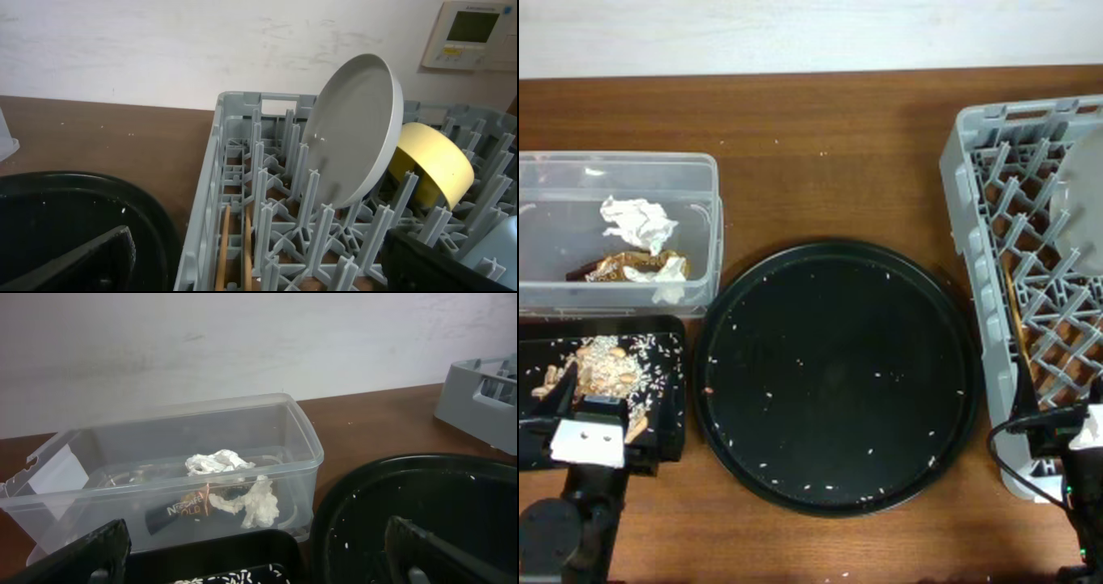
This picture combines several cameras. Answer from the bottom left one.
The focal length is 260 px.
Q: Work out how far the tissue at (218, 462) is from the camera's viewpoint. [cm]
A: Close to 38.7 centimetres.
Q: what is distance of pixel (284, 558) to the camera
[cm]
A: About 25.8 centimetres from the camera.
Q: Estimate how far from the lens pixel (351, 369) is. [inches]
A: Somewhere near 24.2 inches.
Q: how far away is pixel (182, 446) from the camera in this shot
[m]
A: Roughly 0.429 metres from the viewpoint.
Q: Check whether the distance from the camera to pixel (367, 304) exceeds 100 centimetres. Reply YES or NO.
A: NO
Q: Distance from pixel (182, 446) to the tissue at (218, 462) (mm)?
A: The distance is about 80 millimetres.
